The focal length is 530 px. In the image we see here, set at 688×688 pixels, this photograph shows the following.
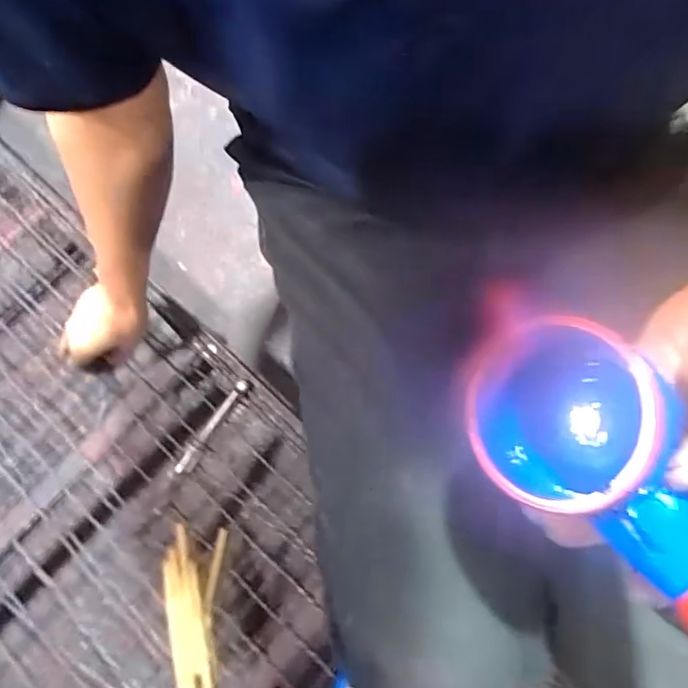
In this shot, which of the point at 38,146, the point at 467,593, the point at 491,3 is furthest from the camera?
the point at 38,146

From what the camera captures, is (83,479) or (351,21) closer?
(351,21)

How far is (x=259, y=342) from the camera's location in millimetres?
784

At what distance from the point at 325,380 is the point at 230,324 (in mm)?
466

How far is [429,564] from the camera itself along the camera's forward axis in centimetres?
29.8

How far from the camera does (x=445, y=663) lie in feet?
0.94

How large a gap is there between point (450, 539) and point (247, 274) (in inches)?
23.36

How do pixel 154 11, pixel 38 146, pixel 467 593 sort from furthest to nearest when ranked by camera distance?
pixel 38 146, pixel 467 593, pixel 154 11

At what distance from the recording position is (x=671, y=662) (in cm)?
71.5

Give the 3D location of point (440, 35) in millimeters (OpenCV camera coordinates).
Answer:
(41, -130, 200)

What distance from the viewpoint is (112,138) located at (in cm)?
41.2

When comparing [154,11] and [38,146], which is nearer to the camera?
[154,11]

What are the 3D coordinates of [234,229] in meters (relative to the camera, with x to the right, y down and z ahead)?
(-0.169, -0.188, 0.832)

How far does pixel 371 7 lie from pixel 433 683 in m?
0.31

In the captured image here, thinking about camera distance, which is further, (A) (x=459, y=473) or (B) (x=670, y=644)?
(B) (x=670, y=644)

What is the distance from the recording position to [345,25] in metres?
0.19

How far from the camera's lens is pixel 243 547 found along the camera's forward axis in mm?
724

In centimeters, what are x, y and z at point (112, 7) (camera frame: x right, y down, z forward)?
(-11.0, -16.3, 24.2)

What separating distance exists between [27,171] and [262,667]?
0.66m

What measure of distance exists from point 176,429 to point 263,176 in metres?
0.41

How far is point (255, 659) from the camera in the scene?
630 mm

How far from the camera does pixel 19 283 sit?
28.34 inches

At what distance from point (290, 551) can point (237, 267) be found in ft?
1.32
